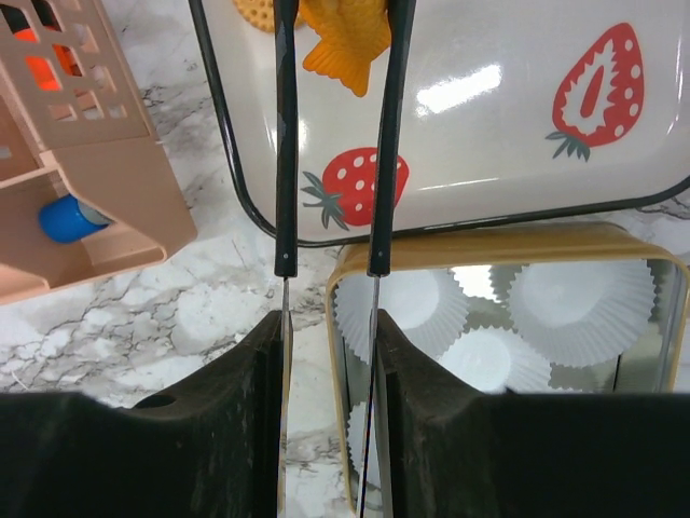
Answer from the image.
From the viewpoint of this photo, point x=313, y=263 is 279 mm away.
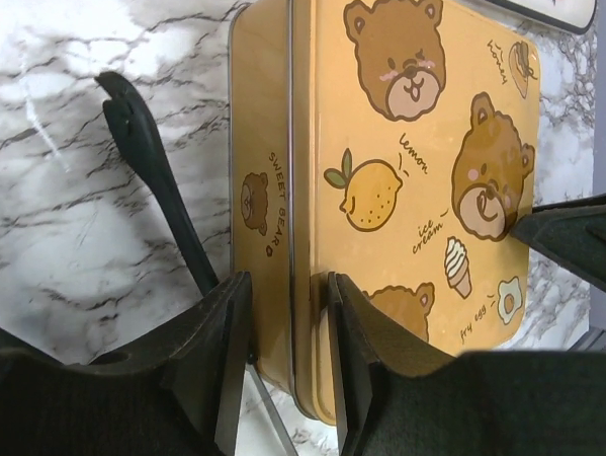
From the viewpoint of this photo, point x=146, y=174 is 155 mm away.
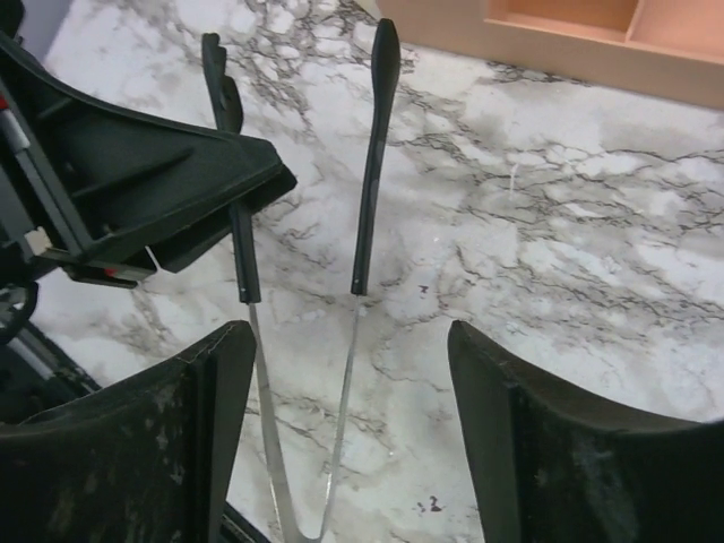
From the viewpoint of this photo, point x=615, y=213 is 266 mm away.
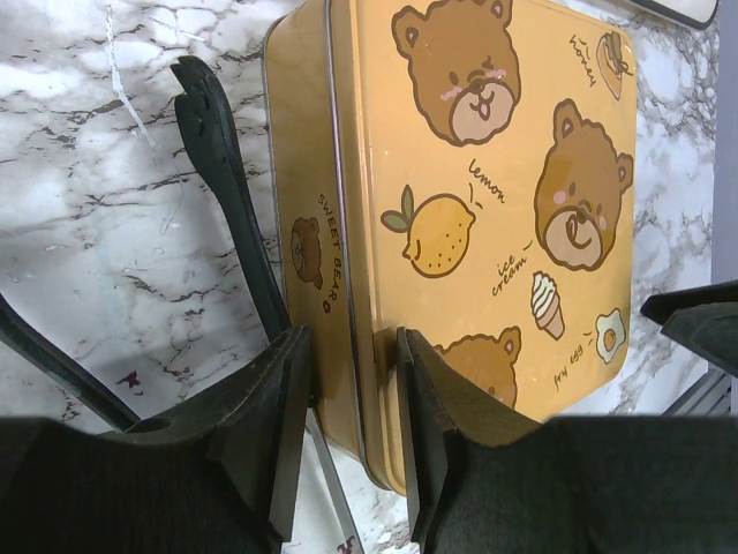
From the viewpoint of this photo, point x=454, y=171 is 158 mm away.
